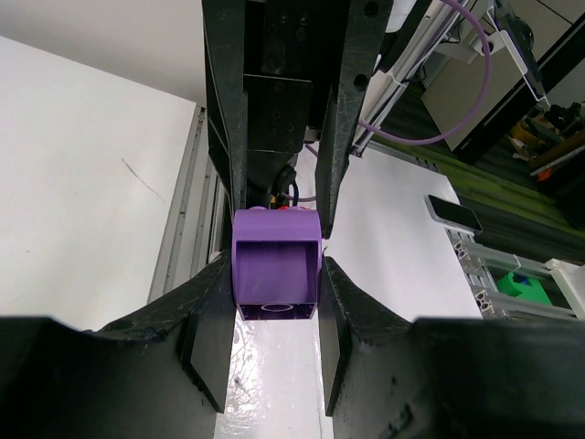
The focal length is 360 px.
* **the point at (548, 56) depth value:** 2.832 m
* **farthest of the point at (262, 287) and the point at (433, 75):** the point at (433, 75)
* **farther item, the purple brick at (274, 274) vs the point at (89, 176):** the point at (89, 176)
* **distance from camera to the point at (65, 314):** 0.373 m
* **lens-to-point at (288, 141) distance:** 0.228 m
